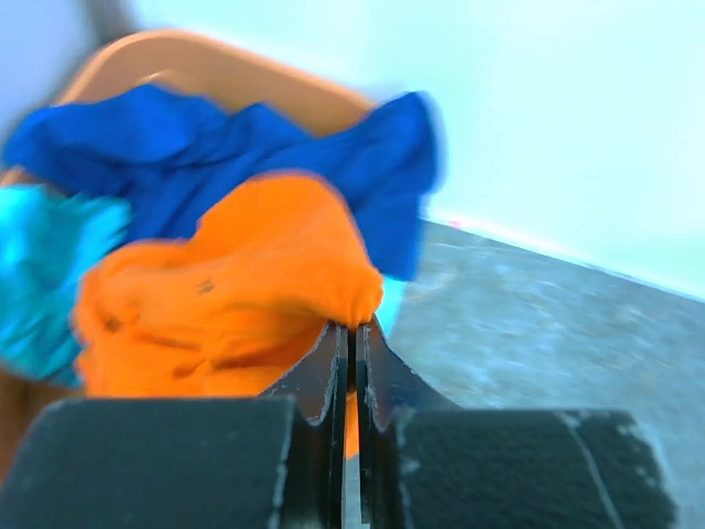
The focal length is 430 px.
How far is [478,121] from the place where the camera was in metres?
0.42

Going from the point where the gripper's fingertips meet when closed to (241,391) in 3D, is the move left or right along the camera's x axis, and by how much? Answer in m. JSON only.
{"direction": "left", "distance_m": 0.036}

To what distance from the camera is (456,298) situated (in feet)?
1.80

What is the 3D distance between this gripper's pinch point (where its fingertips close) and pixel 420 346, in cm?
38.2

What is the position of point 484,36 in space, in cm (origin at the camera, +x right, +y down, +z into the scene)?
(9.9, -18.1, 33.7)

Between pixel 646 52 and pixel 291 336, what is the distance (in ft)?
1.17

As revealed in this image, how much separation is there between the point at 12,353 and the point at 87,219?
0.12 metres

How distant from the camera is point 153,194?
15.83 inches

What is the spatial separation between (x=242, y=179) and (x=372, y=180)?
0.429 ft

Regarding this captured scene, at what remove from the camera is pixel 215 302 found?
14.0 centimetres

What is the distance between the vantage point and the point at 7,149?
0.30 metres

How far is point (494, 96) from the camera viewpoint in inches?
15.27

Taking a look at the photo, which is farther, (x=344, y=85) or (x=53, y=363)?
(x=344, y=85)

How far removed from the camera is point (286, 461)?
0.119 ft

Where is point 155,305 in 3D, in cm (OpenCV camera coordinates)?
(-6.9, 1.4, 14.7)

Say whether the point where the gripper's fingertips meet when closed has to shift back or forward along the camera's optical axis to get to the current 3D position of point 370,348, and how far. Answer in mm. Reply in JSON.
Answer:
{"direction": "back", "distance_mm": 45}

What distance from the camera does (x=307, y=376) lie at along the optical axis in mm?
87

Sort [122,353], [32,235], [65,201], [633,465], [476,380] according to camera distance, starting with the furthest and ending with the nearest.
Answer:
[476,380] → [65,201] → [32,235] → [122,353] → [633,465]

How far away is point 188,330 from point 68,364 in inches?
11.54

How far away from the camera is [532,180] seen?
0.49 meters

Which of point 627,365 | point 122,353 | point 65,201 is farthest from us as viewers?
point 627,365

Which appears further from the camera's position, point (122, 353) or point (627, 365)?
point (627, 365)

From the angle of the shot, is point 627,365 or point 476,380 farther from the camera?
point 627,365

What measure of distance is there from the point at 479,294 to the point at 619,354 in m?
0.21

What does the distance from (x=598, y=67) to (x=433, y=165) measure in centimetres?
15.7

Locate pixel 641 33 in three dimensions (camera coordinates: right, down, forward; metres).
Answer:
(0.208, -0.171, 0.313)

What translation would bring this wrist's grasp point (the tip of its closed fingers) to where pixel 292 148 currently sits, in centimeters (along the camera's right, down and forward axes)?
(-6.2, -13.2, 26.7)
